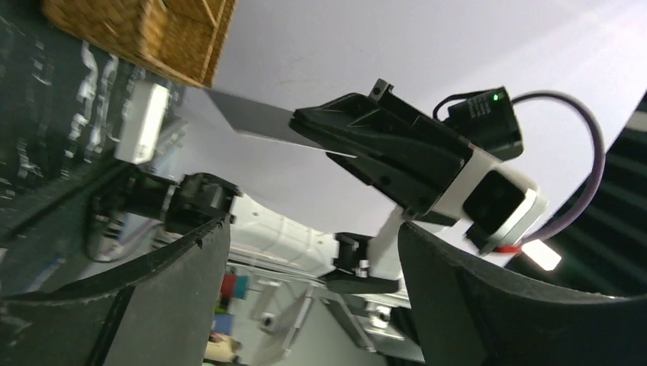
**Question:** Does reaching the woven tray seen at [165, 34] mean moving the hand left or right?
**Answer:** Pretty sure it's left.

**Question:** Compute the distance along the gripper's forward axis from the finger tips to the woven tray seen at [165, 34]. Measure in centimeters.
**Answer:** About 34.8 centimeters along the axis.

